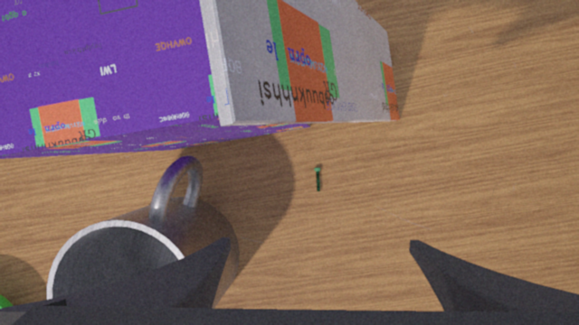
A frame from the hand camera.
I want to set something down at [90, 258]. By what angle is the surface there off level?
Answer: 90 degrees
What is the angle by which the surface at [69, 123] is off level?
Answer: 0 degrees
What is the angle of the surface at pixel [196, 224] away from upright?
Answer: 0 degrees
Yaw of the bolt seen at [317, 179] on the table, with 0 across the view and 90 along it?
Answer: 87 degrees
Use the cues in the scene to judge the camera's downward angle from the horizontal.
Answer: 83 degrees
